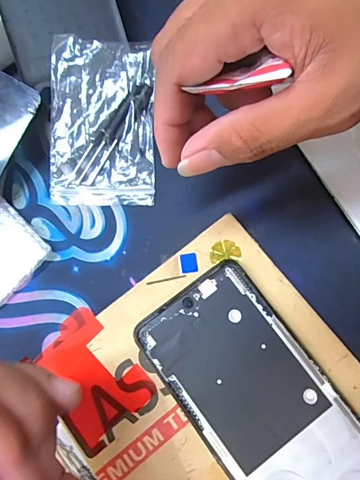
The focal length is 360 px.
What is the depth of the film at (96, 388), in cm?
21.7
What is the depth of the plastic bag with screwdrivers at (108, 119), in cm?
23.8
